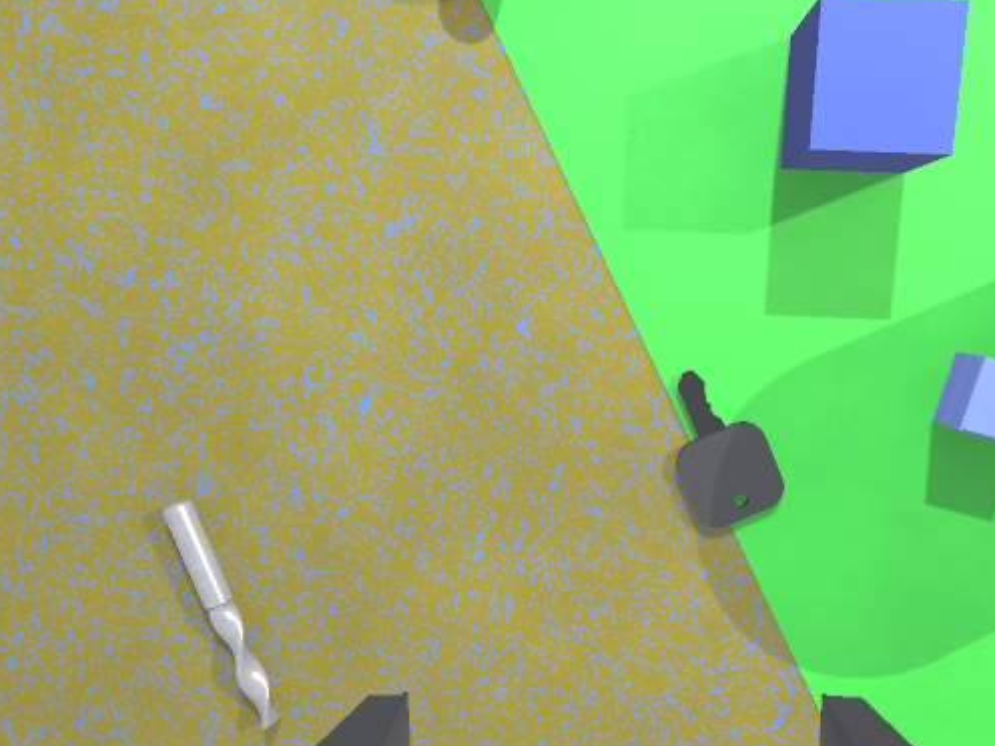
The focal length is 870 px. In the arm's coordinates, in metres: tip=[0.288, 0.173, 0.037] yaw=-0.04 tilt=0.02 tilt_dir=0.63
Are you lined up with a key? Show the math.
Key: at (725, 462)
Where the gripper would land: (608, 503)
Offset right in the picture ~ 0.033 m
Offset up in the picture ~ 0.013 m
Picture right, in the arm's axes = (cos(yaw), sin(yaw)) = (cos(-0.04), sin(-0.04)) = (0.999, -0.040)
Picture up, in the arm's axes = (-sin(yaw), cos(yaw)) = (0.040, 0.999)
Move = offset right * picture right + offset up * picture up = 0.033 * (0.999, -0.040) + 0.013 * (0.040, 0.999) = (0.033, 0.012) m
Goal = tip + move = (0.288, 0.173) + (0.033, 0.012) = (0.321, 0.185) m
Distance to move = sqrt(0.033**2 + 0.012**2) = 0.035 m
Lined up (within 0.02 m)? 0.035 >= 0.02, so no
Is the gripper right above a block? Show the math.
Block: at (873, 83)
Where the gripper would land: (608, 503)
Offset right in the picture ~ 0.062 m
Offset up in the picture ~ 0.110 m
Picture right, in the arm's axes = (cos(yaw), sin(yaw)) = (cos(-0.04), sin(-0.04)) = (0.999, -0.040)
Picture up, in the arm's axes = (-sin(yaw), cos(yaw)) = (0.040, 0.999)
Move = offset right * picture right + offset up * picture up = 0.062 * (0.999, -0.040) + 0.110 * (0.040, 0.999) = (0.066, 0.107) m
Goal = tip + move = (0.288, 0.173) + (0.066, 0.107) = (0.354, 0.280) m
Distance to move = sqrt(0.066**2 + 0.107**2) = 0.126 m
Lined up (within 0.02 m)? 0.126 >= 0.02, so no
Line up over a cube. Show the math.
Cube: at (993, 400)
Where the gripper would land: (608, 503)
Offset right in the picture ~ 0.103 m
Offset up in the picture ~ 0.033 m
Picture right, in the arm's axes = (cos(yaw), sin(yaw)) = (cos(-0.04), sin(-0.04)) = (0.999, -0.040)
Picture up, in the arm's axes = (-sin(yaw), cos(yaw)) = (0.040, 0.999)
Move = offset right * picture right + offset up * picture up = 0.103 * (0.999, -0.040) + 0.033 * (0.040, 0.999) = (0.104, 0.029) m
Goal = tip + move = (0.288, 0.173) + (0.104, 0.029) = (0.392, 0.202) m
Distance to move = sqrt(0.104**2 + 0.029**2) = 0.108 m
Lined up before the move (within 0.02 m)? 0.108 >= 0.02, so no
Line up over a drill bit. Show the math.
Drill bit: at (219, 602)
Where the gripper would land: (608, 503)
Offset right in the picture ~ -0.115 m
Offset up in the picture ~ -0.029 m
Picture right, in the arm's axes = (cos(yaw), sin(yaw)) = (cos(-0.04), sin(-0.04)) = (0.999, -0.040)
Picture up, in the arm's axes = (-sin(yaw), cos(yaw)) = (0.040, 0.999)
Move = offset right * picture right + offset up * picture up = -0.115 * (0.999, -0.040) + (-0.029) * (0.040, 0.999) = (-0.116, -0.024) m
Goal = tip + move = (0.288, 0.173) + (-0.116, -0.024) = (0.172, 0.149) m
Distance to move = sqrt((-0.116)**2 + (-0.024)**2) = 0.118 m
Lined up before the move (within 0.02 m)? 0.118 >= 0.02, so no
